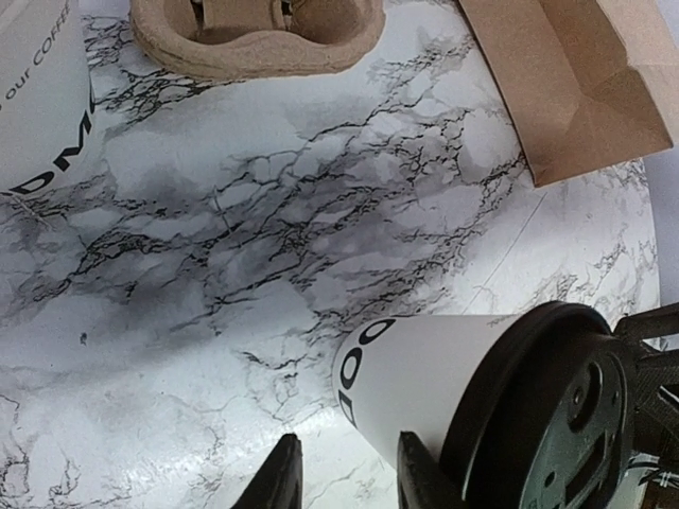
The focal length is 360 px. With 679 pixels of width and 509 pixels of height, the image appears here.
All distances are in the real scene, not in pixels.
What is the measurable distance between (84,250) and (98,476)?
10.8 centimetres

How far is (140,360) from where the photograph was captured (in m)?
0.14

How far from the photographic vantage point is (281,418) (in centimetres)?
16.4

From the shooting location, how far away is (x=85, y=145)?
0.385 ft

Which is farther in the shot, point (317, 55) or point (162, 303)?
point (162, 303)

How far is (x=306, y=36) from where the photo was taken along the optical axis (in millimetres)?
152

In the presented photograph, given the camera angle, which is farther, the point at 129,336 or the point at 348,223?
the point at 348,223

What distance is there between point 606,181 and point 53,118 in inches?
17.90

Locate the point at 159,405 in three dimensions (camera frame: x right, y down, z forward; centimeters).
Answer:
(-8.5, 6.5, 13.9)

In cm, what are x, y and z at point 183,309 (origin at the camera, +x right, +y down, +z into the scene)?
(-7.2, 2.1, 14.6)

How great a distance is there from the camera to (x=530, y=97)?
0.23 m

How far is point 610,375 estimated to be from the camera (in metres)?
0.08

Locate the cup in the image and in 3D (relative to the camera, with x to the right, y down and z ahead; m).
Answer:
(435, 371), at (0.026, 0.032, 0.098)

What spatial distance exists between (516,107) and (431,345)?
216 mm

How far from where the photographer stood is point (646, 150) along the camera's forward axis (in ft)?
0.54

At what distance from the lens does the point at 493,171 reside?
9.14 inches

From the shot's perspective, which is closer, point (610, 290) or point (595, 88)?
point (595, 88)

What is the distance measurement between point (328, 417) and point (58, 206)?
16.6 centimetres
